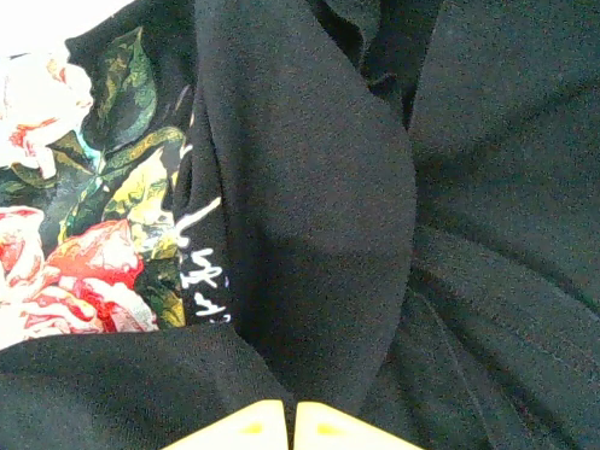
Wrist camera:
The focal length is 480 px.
the spot at pixel (291, 38) range from camera = 14 cm
straight-line distance the spot at pixel (222, 372) to the spot at pixel (560, 18) = 16 cm
distance from camera to the spot at pixel (560, 18) = 17 cm
measured depth of the spot at pixel (269, 290) = 15 cm
